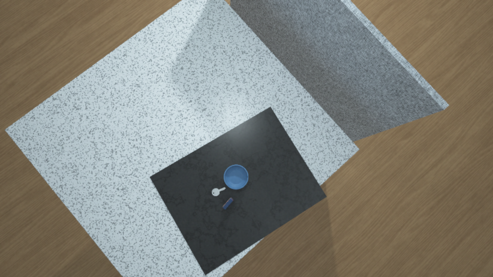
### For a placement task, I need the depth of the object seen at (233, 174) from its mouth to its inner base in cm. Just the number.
1.8

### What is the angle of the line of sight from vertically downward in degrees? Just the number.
9

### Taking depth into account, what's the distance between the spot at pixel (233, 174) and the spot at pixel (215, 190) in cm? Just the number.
7.8

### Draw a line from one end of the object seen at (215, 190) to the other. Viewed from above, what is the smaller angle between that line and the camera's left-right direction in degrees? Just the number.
41

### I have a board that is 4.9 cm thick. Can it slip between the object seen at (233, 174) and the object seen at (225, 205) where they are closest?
no

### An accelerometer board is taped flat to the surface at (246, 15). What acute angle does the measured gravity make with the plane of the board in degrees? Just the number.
0

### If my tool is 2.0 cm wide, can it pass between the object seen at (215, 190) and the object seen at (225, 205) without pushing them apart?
yes

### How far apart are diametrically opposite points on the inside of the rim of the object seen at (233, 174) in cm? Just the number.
7.7

